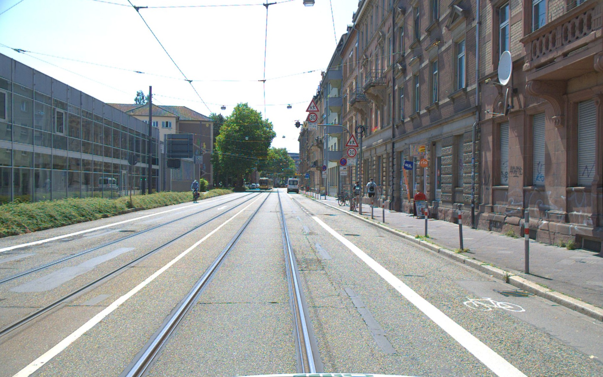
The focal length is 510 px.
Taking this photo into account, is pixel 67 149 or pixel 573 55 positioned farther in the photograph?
pixel 67 149

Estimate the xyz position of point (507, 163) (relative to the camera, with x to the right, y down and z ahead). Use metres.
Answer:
(6.39, -0.68, 16.12)

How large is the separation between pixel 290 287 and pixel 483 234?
9450mm

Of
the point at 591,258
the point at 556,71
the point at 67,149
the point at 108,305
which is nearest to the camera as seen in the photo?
the point at 108,305

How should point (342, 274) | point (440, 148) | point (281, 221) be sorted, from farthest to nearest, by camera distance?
point (440, 148) → point (281, 221) → point (342, 274)

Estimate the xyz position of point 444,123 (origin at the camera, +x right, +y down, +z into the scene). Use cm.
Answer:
(578, -245, 2125)

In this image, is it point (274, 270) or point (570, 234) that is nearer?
point (274, 270)

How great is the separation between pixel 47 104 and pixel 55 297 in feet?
82.5

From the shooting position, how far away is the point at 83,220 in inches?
797

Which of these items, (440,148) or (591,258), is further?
(440,148)

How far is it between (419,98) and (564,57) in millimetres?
12540

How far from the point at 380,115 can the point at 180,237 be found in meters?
23.2

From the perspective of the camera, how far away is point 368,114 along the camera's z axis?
38839 mm

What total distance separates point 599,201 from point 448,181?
968 cm

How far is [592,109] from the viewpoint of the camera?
467 inches

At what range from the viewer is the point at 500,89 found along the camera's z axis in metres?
15.9

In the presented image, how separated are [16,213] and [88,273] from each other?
9.62m

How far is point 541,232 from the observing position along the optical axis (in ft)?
43.4

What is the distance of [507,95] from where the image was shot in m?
14.6

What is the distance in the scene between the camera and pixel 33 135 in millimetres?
26664

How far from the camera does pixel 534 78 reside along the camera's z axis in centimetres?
1236

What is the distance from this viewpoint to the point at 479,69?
17.5 metres

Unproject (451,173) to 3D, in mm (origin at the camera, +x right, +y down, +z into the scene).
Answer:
(5800, -444, 20261)
